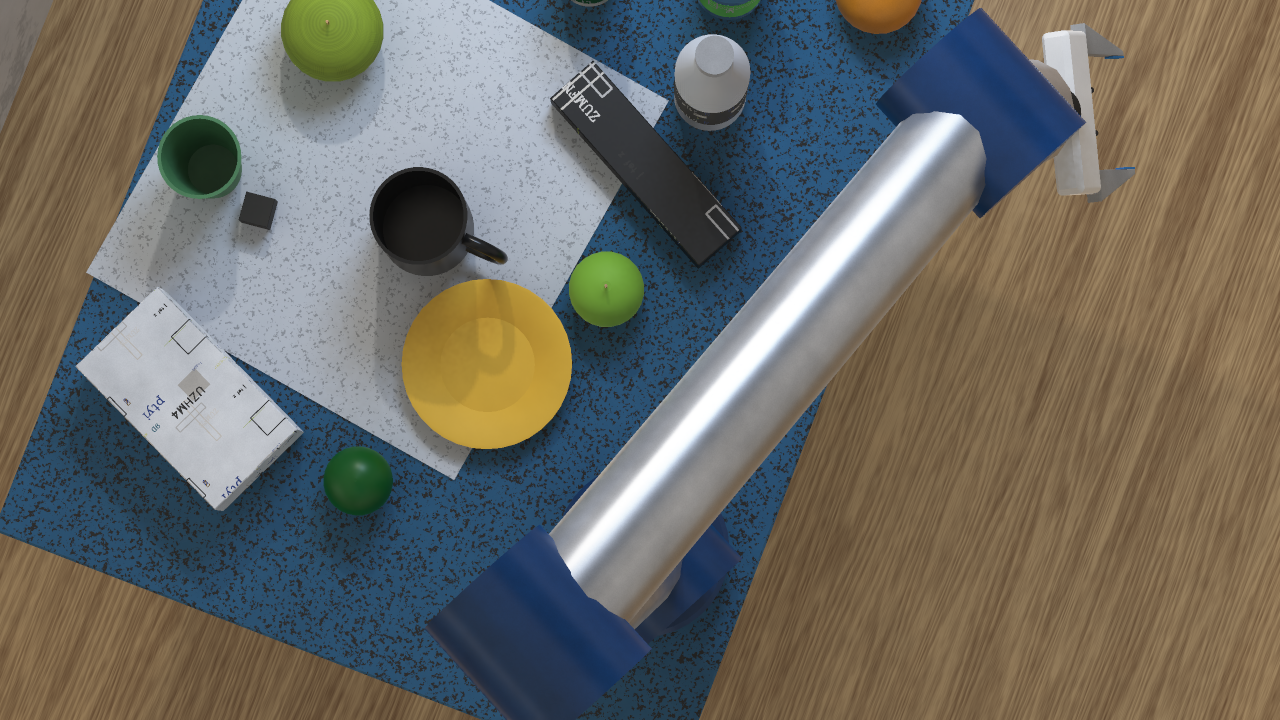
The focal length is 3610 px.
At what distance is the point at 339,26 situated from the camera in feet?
9.605

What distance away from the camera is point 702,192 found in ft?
9.714

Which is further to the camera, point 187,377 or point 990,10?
point 990,10

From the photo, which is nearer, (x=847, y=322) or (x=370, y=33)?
(x=847, y=322)

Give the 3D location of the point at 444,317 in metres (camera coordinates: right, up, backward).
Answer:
(-0.161, 0.035, -2.979)

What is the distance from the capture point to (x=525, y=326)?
2982 millimetres

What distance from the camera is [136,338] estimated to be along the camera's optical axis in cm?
293.1

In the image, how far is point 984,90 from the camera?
2670mm

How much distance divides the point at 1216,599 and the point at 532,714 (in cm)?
141.9

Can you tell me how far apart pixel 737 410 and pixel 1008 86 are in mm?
333

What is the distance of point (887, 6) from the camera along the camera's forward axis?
2943mm

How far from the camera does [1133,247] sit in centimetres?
375.2

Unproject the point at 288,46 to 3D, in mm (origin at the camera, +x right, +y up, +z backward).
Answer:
(-287, 256, -2947)

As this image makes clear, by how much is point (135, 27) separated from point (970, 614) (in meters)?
1.062

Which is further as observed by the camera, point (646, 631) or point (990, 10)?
point (990, 10)

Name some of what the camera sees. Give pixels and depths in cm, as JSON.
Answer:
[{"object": "box", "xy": [189, 399], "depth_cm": 292.8}, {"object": "bottle", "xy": [711, 82], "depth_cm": 281.4}]

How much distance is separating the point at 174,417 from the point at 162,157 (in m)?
0.211

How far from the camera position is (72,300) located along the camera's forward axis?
3753 mm
